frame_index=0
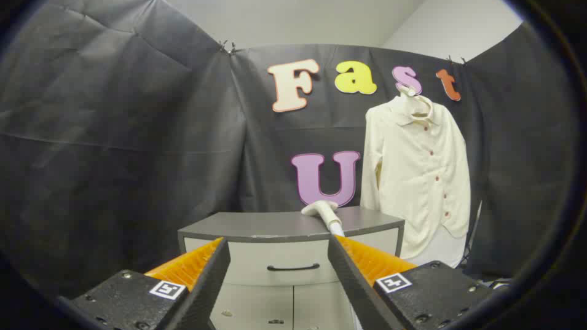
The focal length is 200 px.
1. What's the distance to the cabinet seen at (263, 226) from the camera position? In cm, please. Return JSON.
{"value_cm": 46.9}
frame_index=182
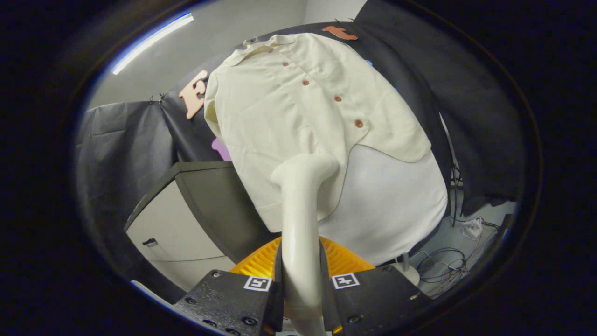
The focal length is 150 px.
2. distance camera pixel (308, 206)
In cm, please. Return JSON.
{"value_cm": 13.8}
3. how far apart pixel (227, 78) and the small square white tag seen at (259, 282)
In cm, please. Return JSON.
{"value_cm": 47.9}
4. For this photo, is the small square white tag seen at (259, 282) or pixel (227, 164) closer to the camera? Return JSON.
{"value": "small square white tag seen at (259, 282)"}
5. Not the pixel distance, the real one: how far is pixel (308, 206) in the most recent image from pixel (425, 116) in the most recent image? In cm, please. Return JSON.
{"value_cm": 85.0}
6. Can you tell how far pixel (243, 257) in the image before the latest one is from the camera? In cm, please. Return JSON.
{"value_cm": 37.5}
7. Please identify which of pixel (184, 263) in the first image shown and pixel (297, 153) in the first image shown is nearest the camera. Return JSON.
{"value": "pixel (184, 263) in the first image shown"}
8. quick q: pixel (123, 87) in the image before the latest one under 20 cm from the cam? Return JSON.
{"value": false}
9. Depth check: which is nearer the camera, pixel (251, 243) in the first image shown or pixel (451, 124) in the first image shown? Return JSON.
{"value": "pixel (251, 243) in the first image shown"}
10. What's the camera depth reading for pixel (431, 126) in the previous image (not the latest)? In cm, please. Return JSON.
{"value_cm": 59.4}
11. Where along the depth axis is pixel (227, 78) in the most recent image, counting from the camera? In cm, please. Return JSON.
{"value_cm": 30.2}
